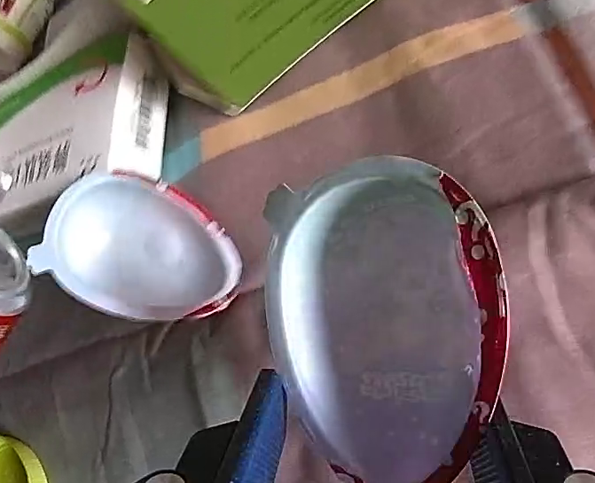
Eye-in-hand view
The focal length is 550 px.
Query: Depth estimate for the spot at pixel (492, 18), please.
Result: 0.177 m, roughly.
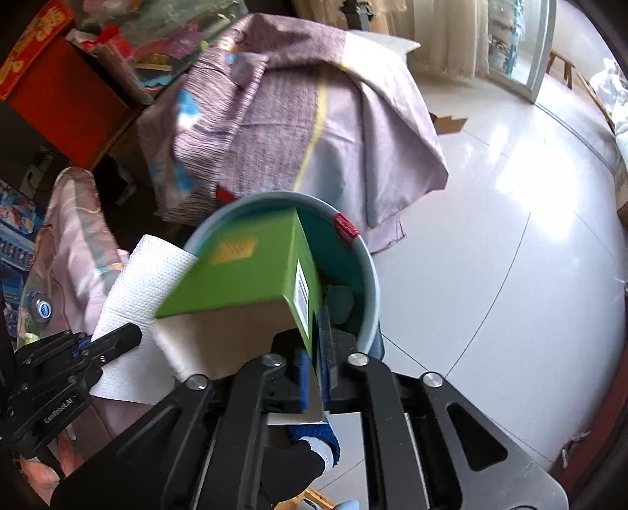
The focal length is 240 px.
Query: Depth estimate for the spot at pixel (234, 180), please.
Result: 0.258 m, roughly.
